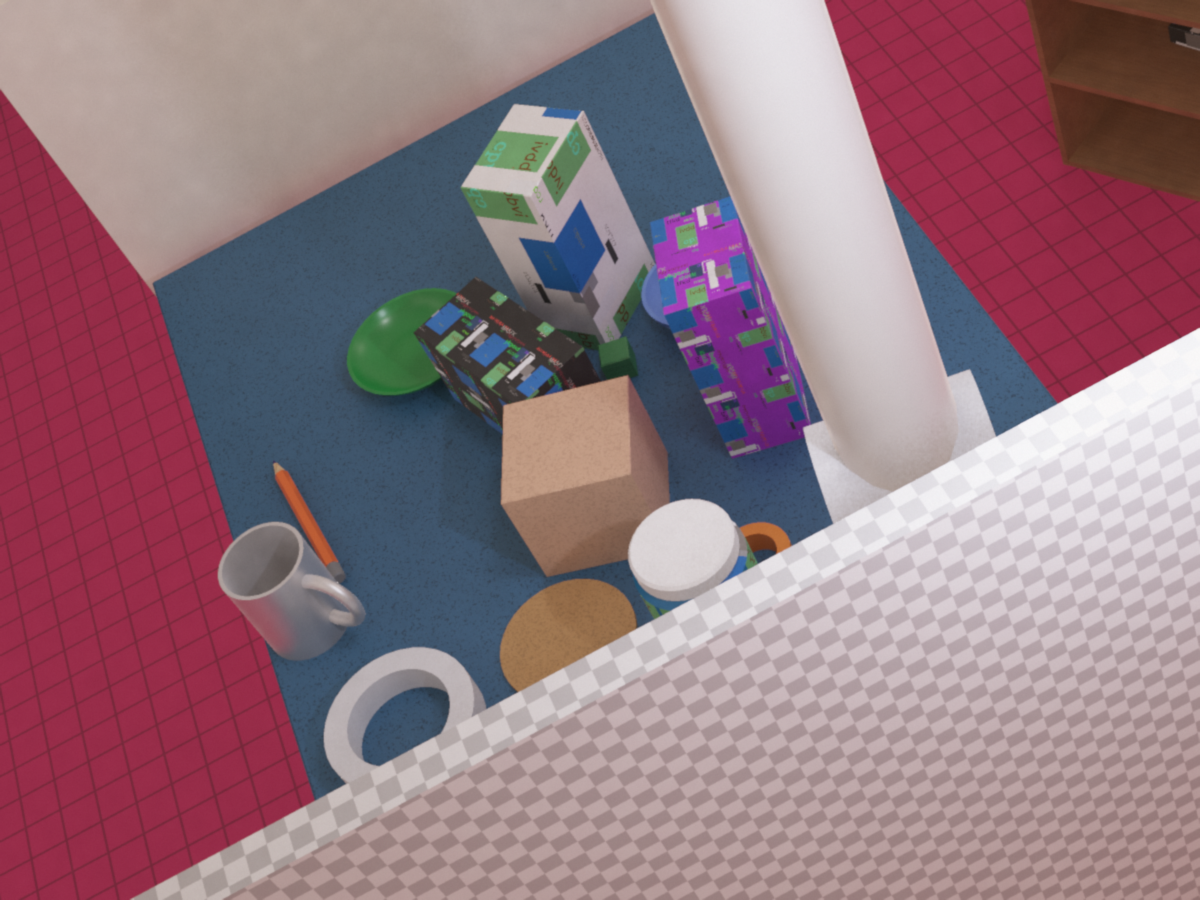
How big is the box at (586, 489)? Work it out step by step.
True size ≈ 12.4 cm
Edges: (563, 391), (604, 563)
Size in pixels = √((604 - 563)² + (563 - 391)²) = 177 px
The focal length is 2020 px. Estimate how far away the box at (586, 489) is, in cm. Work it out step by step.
Distance from the camera = focal length · true size / size in pixels = 2020 · 12.4 / 177 = 141.5 cm
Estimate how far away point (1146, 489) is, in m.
0.77
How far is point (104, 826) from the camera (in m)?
2.54
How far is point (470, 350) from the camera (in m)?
1.48
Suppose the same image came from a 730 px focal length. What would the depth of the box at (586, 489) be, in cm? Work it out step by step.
Distance from the camera = focal length · true size / size in pixels = 730 · 12.4 / 177 = 51.1 cm
